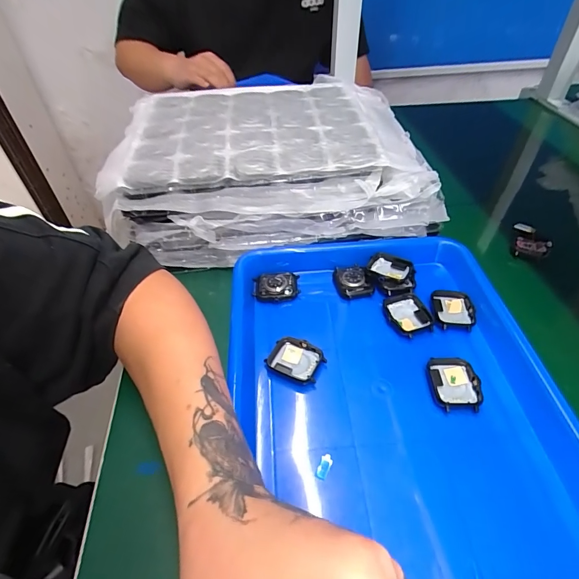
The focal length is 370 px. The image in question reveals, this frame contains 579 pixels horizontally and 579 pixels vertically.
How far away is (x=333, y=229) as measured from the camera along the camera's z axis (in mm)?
406

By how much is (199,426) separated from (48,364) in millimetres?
165

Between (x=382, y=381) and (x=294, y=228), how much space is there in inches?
7.19

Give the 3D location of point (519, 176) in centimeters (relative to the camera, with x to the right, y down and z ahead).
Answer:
(50.1, -24.6, 81.4)

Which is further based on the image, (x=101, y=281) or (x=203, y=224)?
(x=203, y=224)

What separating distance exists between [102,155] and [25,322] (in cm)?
118.7

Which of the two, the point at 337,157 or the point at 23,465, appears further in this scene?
the point at 337,157

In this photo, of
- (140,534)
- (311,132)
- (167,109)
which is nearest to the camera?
(140,534)

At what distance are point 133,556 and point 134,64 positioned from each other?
96.5 cm

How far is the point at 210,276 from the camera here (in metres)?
0.420

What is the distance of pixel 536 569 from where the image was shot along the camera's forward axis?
8.86 inches

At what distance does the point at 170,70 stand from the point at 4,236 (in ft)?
2.265

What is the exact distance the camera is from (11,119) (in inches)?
40.63

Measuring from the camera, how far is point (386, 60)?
3.800 feet

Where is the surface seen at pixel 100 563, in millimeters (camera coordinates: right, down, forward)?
(-124, 179, 244)

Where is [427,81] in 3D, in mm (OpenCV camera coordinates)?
(479, -721, 1291)

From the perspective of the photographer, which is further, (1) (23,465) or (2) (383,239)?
(2) (383,239)

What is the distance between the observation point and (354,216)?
391 mm

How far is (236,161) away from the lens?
0.396 metres

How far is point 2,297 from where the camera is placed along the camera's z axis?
0.235 meters

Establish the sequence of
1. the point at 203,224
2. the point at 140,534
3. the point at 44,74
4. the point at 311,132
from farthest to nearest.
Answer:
1. the point at 44,74
2. the point at 311,132
3. the point at 203,224
4. the point at 140,534

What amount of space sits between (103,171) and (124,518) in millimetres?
334

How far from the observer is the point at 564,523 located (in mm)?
235
